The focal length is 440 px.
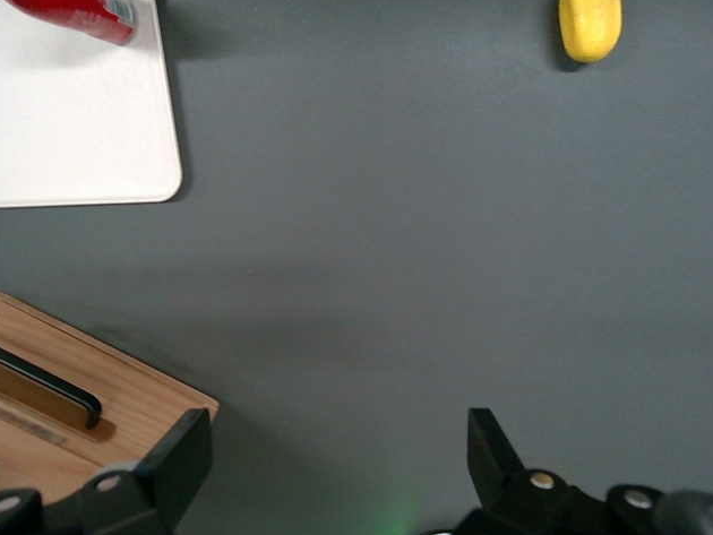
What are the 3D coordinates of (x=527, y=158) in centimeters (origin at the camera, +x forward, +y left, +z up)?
(47.5, -18.8, 11.9)

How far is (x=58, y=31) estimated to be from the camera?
1.559 ft

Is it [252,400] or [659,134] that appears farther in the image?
[252,400]

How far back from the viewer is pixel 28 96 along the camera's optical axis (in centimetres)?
49.9

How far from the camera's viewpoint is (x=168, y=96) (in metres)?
0.484

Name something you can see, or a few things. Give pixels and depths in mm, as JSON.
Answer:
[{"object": "tray", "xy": [74, 131], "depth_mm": 506}]

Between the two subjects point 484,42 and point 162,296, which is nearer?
point 484,42

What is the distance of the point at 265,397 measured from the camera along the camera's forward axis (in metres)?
0.593

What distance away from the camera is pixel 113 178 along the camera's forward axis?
1.697 ft

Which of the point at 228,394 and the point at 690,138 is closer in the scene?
the point at 690,138

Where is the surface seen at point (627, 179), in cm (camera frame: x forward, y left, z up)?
(47.2, -29.8, 9.7)

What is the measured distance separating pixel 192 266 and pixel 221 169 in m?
0.129

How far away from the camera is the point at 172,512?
0.376ft

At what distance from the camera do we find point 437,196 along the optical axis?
19.47 inches

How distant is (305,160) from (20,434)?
0.397m

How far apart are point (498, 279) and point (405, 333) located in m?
0.131

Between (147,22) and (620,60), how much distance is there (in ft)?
1.631

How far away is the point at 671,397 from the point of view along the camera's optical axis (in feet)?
1.789
